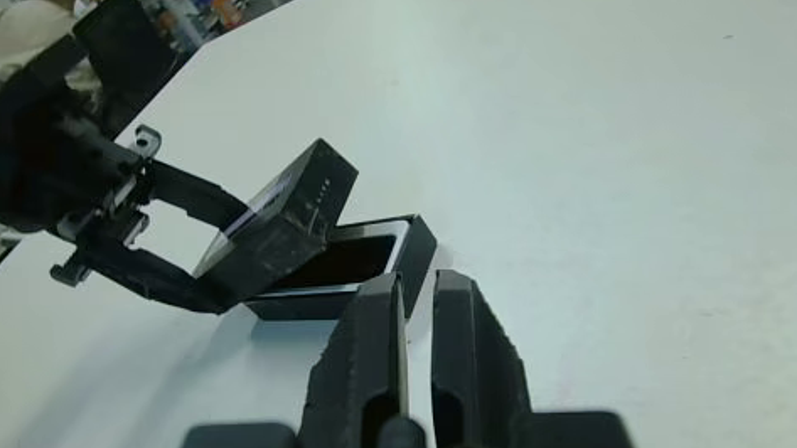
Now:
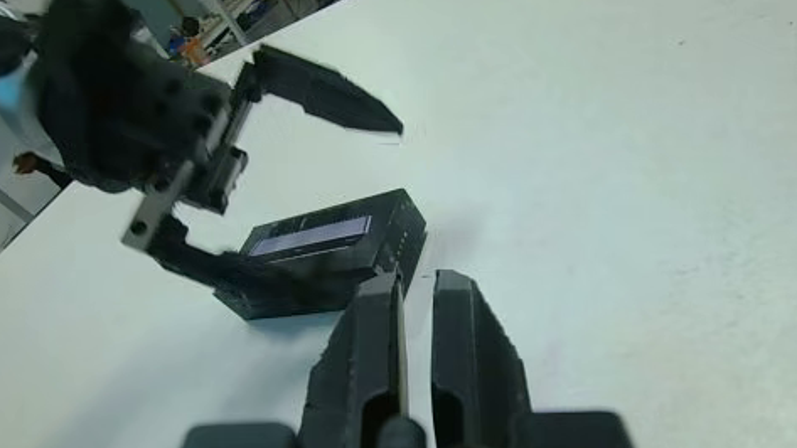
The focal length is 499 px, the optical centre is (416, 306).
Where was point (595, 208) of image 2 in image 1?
[618, 226]
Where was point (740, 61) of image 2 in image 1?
[791, 59]
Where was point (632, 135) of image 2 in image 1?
[665, 142]
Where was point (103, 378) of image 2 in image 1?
[124, 368]
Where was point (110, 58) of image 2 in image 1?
moved
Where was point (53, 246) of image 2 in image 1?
hidden
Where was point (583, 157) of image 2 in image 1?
[610, 164]
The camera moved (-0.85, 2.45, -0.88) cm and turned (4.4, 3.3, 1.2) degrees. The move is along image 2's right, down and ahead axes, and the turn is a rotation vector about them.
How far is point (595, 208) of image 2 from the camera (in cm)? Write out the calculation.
Same point in image 1: (618, 226)
Lens distortion: small
Without the rotation = (618, 226) rotated by (-4.4, -3.3, -1.2) degrees = (582, 262)
Parallax in y = 262 - 208 = 54 px
Pixels from centre = 262 - 306 = -44 px
Depth = (focal length × move down - pixels from centre × move ahead) / parallax = (499 × 2.45 - (-44) × (-0.88)) / 54 = (1222.55 - 38.72) / 54 = 1183.83 / 54 = 21.9 cm
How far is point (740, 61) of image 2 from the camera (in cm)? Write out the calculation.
Same point in image 1: (791, 59)
Lens distortion: small
Without the rotation = (791, 59) rotated by (-4.4, -3.3, -1.2) degrees = (732, 107)
Parallax in y = 107 - 61 = 46 px
Pixels from centre = 107 - 306 = -199 px
Depth = (focal length × move down - pixels from centre × move ahead) / parallax = (499 × 2.45 - (-199) × (-0.88)) / 46 = (1222.55 - 175.12) / 46 = 1047.43 / 46 = 22.8 cm
